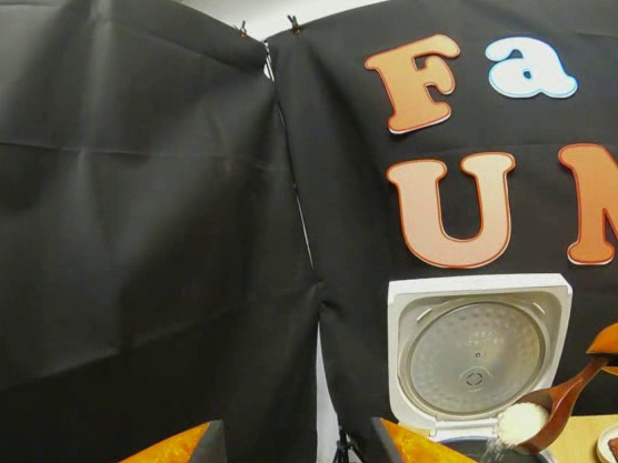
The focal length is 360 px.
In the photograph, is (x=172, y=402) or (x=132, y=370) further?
(x=172, y=402)

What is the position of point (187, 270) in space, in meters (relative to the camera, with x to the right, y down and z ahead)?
(-0.241, 0.083, 0.673)

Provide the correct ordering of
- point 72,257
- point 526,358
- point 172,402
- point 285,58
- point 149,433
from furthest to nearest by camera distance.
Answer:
point 285,58 > point 172,402 > point 149,433 > point 72,257 > point 526,358

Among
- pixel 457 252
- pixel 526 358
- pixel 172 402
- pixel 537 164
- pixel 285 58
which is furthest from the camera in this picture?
pixel 285 58

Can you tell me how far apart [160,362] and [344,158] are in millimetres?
788

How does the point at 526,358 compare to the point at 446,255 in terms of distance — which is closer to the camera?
the point at 526,358

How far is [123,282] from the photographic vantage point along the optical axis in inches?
21.18

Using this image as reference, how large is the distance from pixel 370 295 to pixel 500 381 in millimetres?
624

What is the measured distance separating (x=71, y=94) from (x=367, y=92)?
2.564ft

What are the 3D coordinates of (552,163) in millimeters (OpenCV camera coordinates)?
(581, -209, 699)

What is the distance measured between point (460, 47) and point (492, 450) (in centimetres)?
105.0

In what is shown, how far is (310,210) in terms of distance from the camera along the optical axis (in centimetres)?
108.6

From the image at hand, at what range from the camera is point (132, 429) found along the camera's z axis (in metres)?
0.49

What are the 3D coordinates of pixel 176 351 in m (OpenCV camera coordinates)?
(-0.257, 0.256, 0.613)

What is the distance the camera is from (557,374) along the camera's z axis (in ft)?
2.21

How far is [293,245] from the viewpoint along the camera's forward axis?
102.8cm

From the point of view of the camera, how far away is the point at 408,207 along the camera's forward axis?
0.93 m

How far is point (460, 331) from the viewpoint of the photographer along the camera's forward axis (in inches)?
15.63

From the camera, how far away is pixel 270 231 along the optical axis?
0.95 m

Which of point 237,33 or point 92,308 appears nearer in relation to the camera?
point 92,308

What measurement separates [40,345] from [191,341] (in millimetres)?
318

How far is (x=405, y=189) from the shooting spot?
3.041 ft

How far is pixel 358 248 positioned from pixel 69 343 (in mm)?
792
